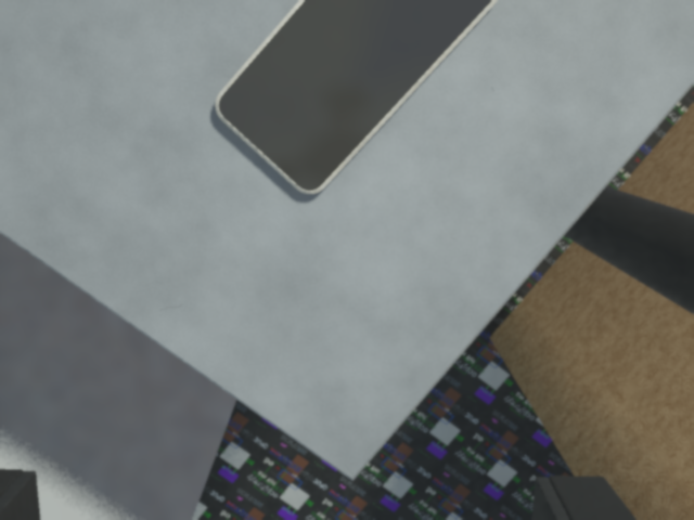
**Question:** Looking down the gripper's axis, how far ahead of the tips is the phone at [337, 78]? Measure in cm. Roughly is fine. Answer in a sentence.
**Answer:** The fingertips would draw even with the phone at [337, 78] after a forward move of 27 cm.

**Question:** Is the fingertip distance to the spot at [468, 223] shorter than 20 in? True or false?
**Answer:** True.

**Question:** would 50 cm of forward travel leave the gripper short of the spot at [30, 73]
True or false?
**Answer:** False.

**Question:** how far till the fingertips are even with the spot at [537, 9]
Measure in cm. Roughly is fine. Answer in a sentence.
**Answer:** Along the tool axis, the spot at [537, 9] sits beyond the tool tip by 27 cm.

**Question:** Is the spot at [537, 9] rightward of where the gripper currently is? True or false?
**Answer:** True.

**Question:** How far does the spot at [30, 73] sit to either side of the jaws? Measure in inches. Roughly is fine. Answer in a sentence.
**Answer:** The sideways correction needed to align the end effector with the spot at [30, 73] is 6 in to the left.

